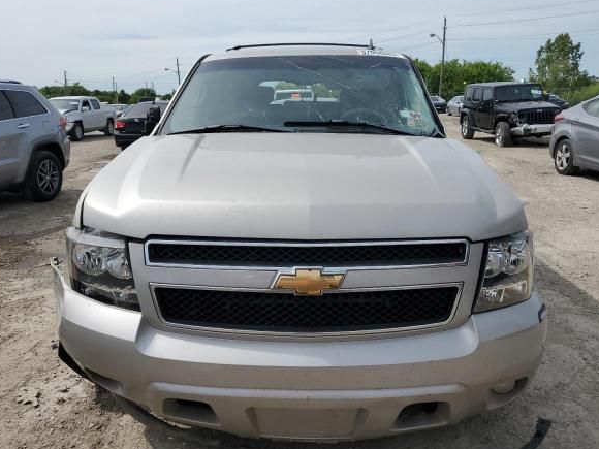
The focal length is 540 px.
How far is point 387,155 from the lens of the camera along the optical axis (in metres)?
2.60

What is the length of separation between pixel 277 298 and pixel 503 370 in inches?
35.3

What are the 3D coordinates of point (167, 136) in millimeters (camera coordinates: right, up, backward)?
(-736, 490, -3033)

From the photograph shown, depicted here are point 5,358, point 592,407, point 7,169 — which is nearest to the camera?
point 592,407

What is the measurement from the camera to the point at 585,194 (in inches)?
339

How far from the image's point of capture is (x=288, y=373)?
6.21 ft

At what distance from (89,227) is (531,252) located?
1800 mm

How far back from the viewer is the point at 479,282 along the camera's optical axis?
2035mm

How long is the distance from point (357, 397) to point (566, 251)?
4.53 m

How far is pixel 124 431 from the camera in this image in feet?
8.68

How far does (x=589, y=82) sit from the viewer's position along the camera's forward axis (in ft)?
152

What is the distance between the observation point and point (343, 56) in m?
3.78

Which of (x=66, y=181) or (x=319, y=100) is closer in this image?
(x=319, y=100)

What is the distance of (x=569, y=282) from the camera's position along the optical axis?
4736 millimetres

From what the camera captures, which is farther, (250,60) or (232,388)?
(250,60)

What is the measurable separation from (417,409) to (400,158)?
44.0 inches

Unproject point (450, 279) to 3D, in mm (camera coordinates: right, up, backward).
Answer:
(556, -201, -1989)

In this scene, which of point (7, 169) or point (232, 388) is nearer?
point (232, 388)

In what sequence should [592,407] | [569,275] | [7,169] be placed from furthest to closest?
[7,169] → [569,275] → [592,407]

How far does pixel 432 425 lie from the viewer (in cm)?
208

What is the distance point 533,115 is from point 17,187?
13.0 meters

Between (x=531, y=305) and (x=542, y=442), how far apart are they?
841 millimetres

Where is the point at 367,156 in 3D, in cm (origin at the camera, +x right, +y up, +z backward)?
(32, 32, -256)
